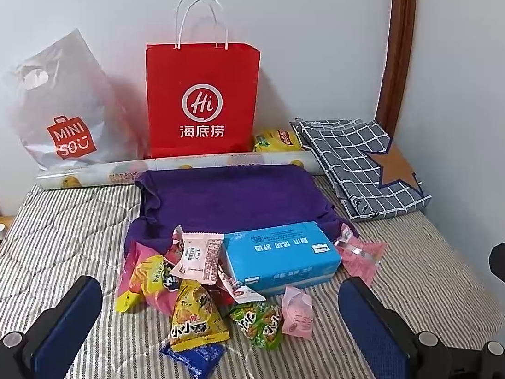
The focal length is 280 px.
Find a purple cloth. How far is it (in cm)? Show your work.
Location: (231, 196)
Edge pixels: (139, 213), (327, 199)
Size in the image = √((327 - 139)² + (213 - 199)²) = 189 px
Physical size ≈ 34.1 cm
Distance from the camera = focal length · physical size / size in the image = 280 · 34.1 / 189 = 50.5 cm
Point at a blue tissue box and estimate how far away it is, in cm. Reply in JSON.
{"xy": [279, 256], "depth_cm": 35.8}
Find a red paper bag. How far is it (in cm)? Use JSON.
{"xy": [203, 99], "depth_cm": 56.1}
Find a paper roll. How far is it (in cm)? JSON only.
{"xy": [180, 168], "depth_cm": 57.2}
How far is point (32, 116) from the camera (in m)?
0.467
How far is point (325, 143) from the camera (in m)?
0.649
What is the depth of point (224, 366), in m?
0.286
